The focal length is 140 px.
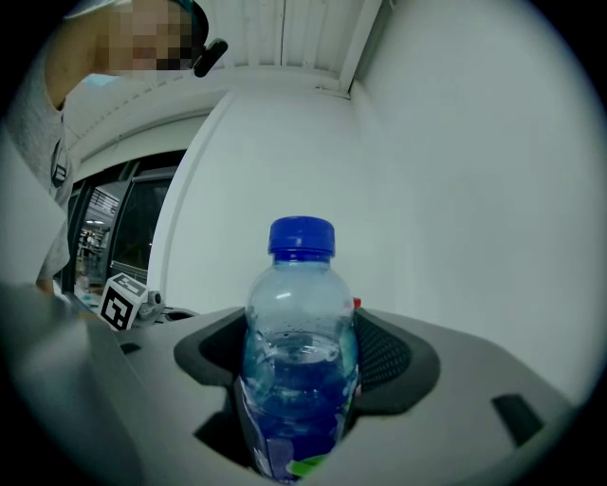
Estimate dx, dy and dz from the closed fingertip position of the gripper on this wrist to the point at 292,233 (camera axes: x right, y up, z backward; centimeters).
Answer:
(0.2, 5.6, 3.5)

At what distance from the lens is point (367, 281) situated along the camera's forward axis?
558 mm

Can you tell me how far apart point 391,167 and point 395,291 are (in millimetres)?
514

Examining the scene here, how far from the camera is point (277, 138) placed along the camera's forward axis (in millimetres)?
688

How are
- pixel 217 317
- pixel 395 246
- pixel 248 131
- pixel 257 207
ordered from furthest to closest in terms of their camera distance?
pixel 248 131 > pixel 257 207 > pixel 395 246 > pixel 217 317

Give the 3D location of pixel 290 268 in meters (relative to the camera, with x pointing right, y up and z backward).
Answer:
(-0.006, -0.014, -0.070)

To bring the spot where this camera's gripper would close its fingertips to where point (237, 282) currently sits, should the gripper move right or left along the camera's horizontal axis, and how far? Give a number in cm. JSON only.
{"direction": "left", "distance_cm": 24.5}

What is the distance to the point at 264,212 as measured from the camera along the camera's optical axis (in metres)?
0.584

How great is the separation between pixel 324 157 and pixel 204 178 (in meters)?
0.624

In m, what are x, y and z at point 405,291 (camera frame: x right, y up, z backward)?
(0.349, -0.175, -0.412)

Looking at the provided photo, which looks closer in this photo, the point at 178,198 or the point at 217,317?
the point at 217,317

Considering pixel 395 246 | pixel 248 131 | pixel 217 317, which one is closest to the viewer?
pixel 217 317

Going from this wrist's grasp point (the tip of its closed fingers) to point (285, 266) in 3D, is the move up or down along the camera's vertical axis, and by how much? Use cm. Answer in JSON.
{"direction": "up", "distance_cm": 4.0}

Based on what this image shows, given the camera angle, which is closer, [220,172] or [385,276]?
[385,276]

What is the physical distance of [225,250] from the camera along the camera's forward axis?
0.531m

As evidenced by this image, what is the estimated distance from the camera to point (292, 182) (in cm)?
63.1

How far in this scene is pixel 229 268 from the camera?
20.38 inches

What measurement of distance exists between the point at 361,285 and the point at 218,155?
3.104ft

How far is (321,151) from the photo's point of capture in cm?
69.6

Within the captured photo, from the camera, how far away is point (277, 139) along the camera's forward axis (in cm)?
68.7

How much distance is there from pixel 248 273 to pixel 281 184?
16.15 inches

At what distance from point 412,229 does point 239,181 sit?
736 mm

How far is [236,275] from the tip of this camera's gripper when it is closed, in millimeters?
486

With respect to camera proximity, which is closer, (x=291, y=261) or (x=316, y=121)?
(x=291, y=261)

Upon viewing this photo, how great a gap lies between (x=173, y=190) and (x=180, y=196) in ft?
0.221

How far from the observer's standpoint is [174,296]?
0.458 metres

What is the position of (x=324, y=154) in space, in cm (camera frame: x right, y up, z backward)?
(11.5, 46.1, -69.3)
